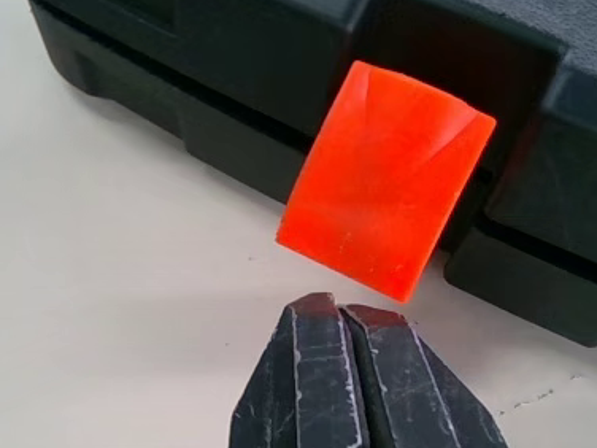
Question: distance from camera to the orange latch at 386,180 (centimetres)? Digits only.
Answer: 10.6

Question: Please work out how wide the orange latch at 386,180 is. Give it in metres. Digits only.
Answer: 0.027

